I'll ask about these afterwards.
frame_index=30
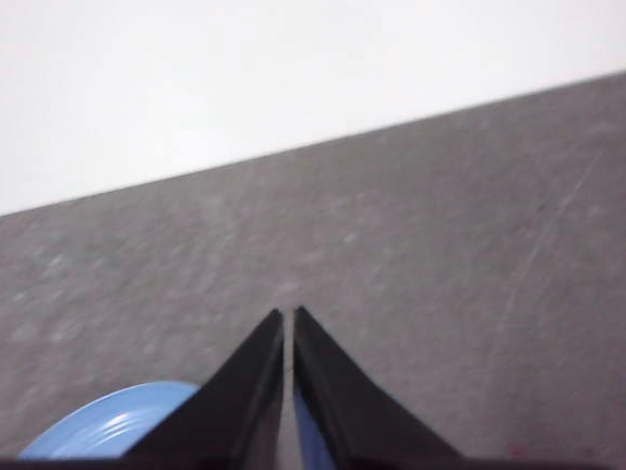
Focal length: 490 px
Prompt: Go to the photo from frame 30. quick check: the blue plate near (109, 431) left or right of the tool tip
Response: left

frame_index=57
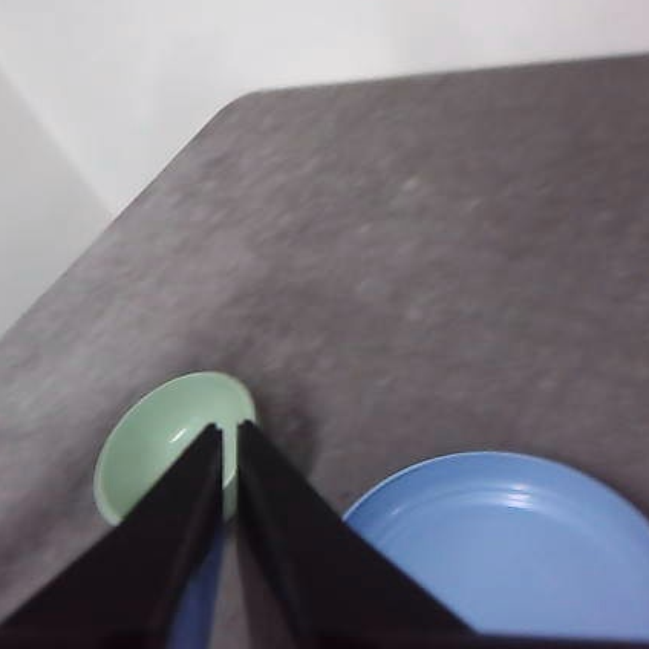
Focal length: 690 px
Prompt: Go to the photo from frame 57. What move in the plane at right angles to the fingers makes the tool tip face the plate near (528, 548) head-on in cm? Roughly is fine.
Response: 17 cm right; 21 cm down

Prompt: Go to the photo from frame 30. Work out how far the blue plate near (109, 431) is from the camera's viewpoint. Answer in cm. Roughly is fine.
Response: approximately 38 cm

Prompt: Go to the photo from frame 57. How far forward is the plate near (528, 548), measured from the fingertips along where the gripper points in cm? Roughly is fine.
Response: approximately 21 cm

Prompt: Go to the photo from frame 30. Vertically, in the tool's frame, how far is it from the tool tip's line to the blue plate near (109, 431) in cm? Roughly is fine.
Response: 22 cm down

